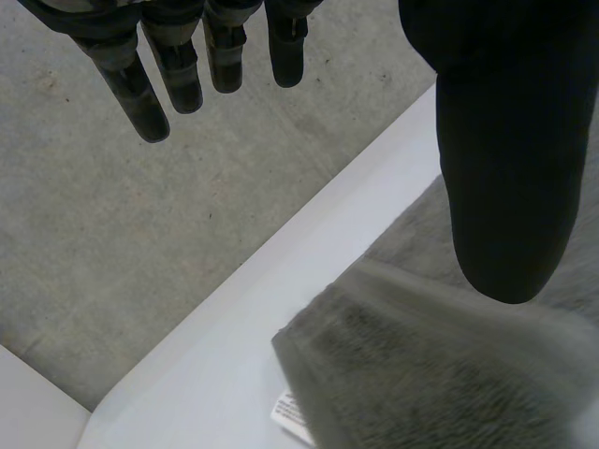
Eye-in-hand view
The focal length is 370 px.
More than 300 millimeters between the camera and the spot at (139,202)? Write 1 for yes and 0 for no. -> 1
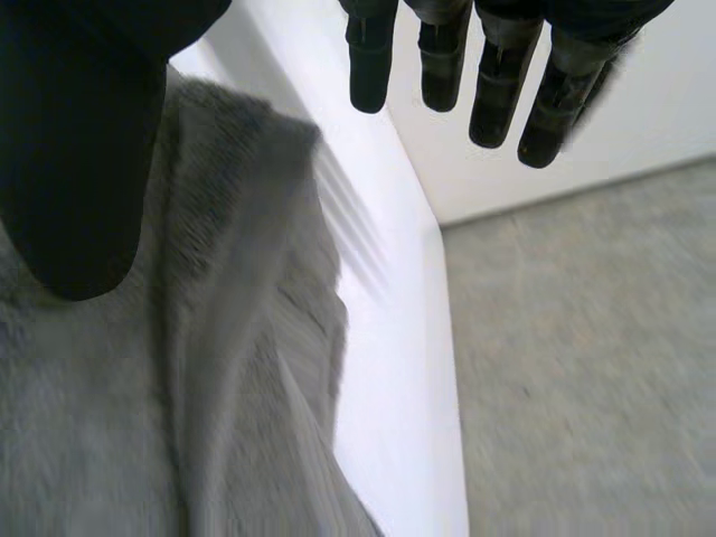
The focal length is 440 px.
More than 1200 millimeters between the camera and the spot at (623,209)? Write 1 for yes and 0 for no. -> 0
